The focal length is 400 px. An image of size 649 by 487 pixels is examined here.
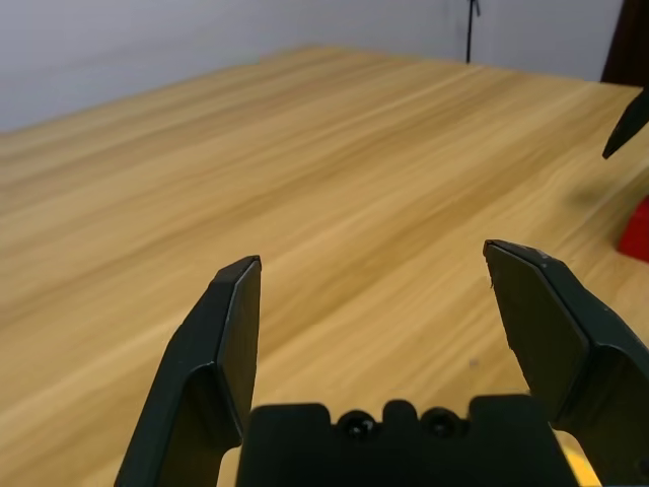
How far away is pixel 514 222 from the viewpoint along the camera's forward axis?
388mm

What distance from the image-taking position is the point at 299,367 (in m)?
0.28

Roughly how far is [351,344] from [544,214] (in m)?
0.24

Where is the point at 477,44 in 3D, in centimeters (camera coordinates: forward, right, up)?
(133.3, 51.1, 68.0)

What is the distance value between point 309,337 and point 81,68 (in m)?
0.67

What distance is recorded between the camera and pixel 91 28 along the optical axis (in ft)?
2.20

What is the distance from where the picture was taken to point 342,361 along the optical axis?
0.925 ft

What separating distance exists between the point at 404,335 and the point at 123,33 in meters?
0.73

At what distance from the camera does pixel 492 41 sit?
1.31m

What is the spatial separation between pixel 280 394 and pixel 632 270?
29.6 centimetres

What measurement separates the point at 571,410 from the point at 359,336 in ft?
0.73

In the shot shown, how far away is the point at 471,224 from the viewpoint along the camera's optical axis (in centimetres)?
39.1

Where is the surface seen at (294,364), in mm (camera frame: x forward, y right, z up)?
(280, -21, -83)

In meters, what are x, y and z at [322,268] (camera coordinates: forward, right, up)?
(0.355, -0.002, -0.019)

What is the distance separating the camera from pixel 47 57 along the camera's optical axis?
648 millimetres

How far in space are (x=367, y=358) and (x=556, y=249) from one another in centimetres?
20.6

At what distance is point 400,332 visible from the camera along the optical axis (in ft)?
0.98

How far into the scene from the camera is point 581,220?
0.38 m
